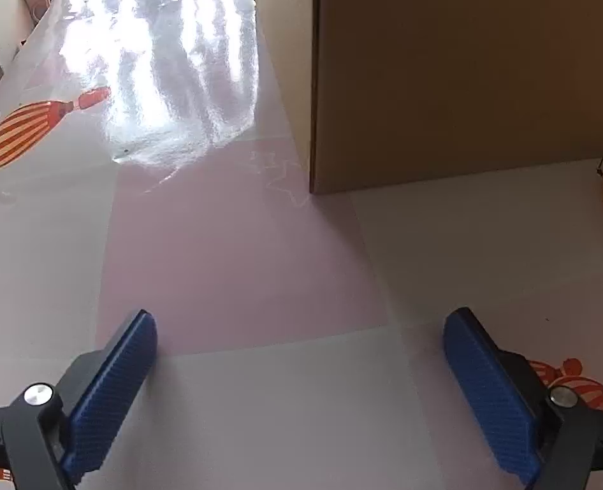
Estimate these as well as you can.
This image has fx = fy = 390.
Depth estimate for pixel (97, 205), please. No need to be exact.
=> 139mm
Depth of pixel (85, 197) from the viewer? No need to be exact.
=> 141mm
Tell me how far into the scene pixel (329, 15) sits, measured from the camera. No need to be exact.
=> 83mm
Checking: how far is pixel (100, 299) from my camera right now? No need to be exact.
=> 117mm
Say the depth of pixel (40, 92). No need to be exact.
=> 190mm
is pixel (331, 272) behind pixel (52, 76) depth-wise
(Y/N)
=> N
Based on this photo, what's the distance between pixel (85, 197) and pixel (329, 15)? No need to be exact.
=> 117mm
